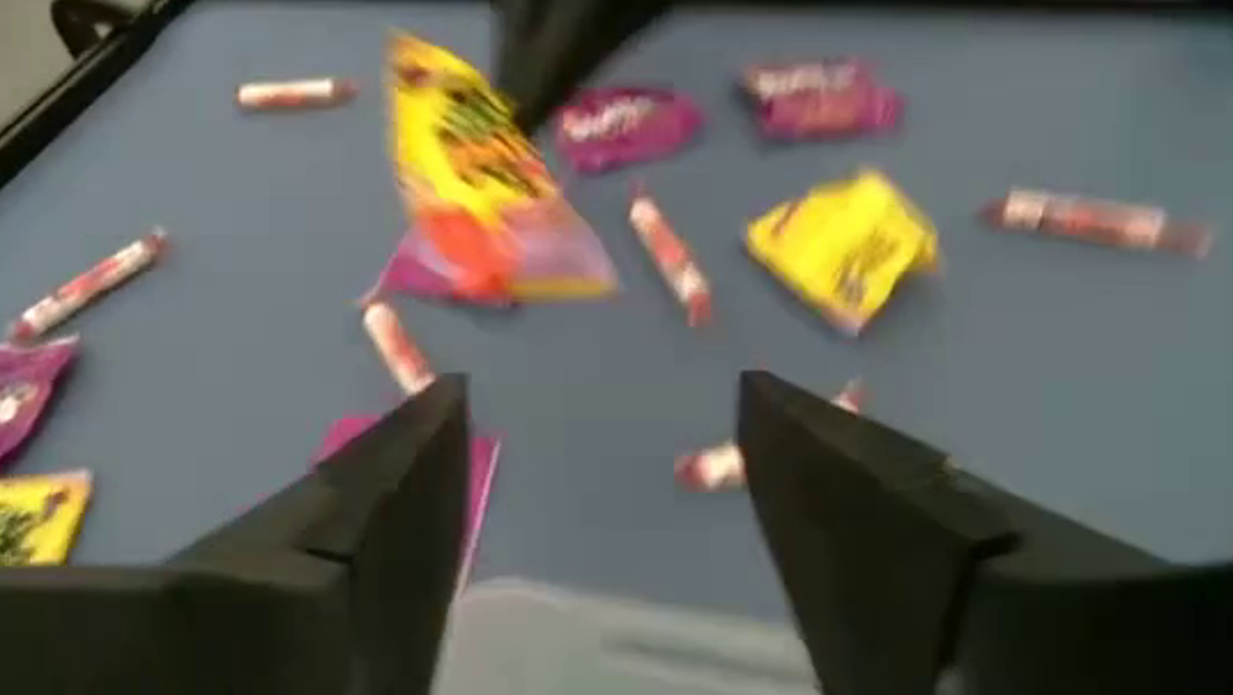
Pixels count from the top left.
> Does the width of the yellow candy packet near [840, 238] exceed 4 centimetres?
yes
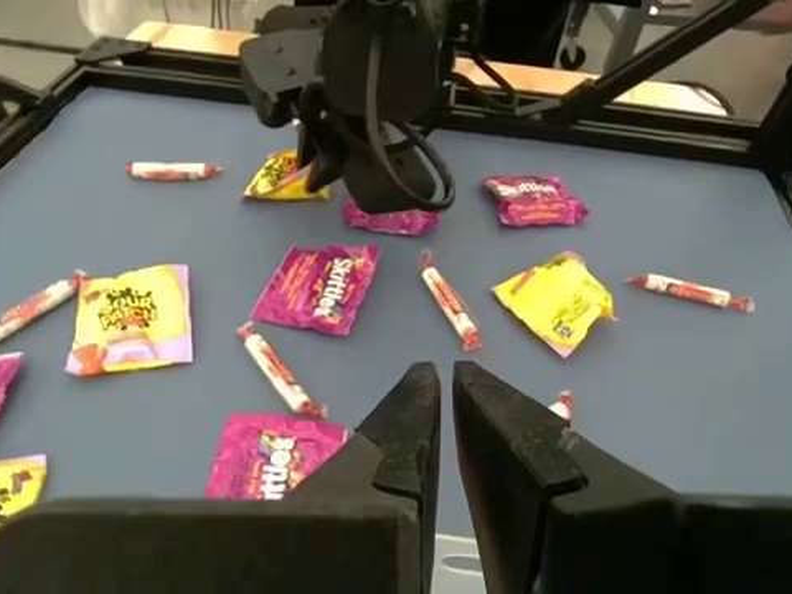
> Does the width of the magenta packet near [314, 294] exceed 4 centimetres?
yes
